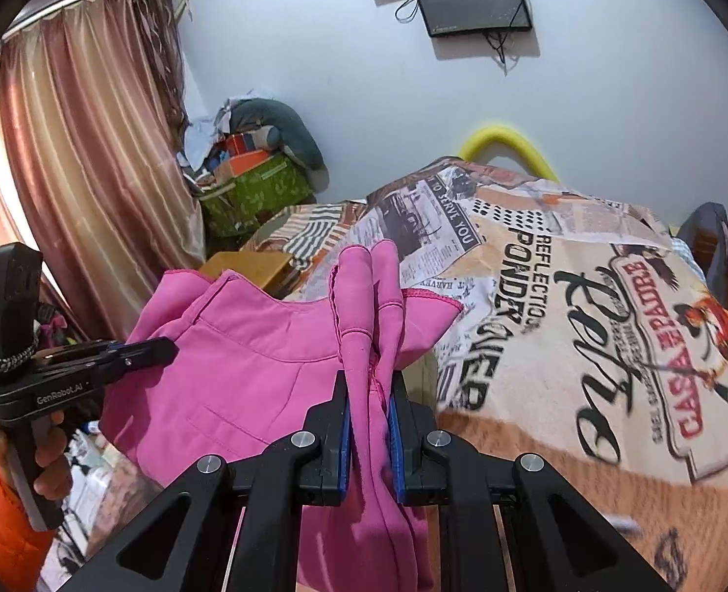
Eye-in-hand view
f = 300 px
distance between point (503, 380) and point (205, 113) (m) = 2.236
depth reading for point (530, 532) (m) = 0.044
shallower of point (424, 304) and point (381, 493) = point (381, 493)
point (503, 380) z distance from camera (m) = 0.229
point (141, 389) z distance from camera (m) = 0.175
